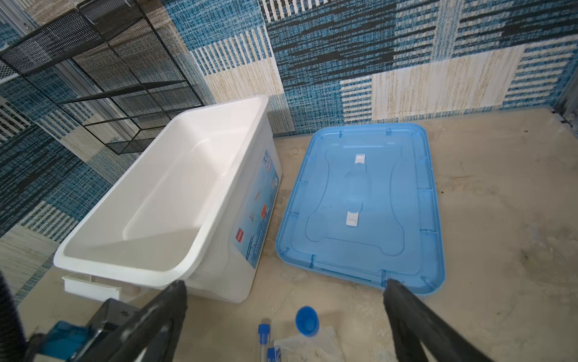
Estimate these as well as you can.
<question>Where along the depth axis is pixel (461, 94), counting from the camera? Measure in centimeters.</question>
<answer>43.9 cm</answer>
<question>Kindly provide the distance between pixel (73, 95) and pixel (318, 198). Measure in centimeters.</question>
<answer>82.4 cm</answer>
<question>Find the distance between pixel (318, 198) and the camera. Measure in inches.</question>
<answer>15.8 in</answer>
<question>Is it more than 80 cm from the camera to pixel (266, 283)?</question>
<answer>No</answer>
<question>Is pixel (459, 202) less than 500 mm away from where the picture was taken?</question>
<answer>Yes</answer>
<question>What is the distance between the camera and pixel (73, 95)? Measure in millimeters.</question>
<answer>642 mm</answer>
